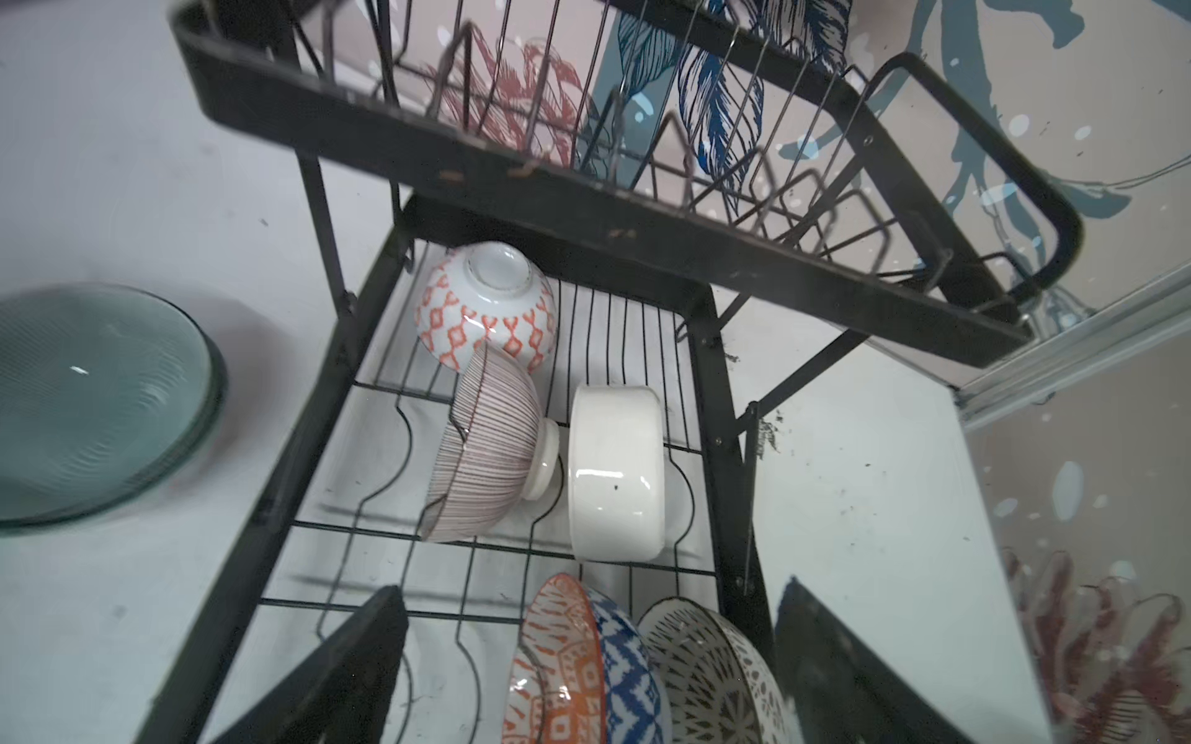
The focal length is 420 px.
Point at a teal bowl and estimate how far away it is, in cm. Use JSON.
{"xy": [113, 376], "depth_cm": 23.9}
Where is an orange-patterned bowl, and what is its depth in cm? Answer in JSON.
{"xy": [556, 677], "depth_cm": 24.4}
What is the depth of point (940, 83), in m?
0.209
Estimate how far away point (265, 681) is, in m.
0.218
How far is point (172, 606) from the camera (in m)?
0.222
